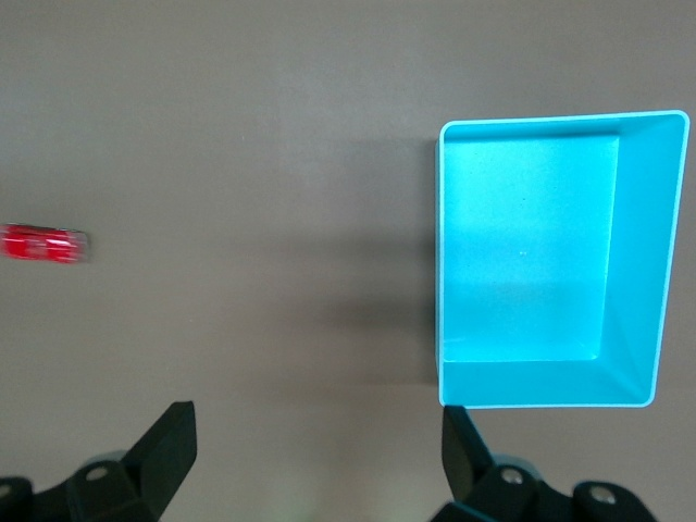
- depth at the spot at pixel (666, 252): 443 millimeters.
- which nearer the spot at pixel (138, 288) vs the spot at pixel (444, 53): The spot at pixel (444, 53).
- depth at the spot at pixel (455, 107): 510 millimeters.
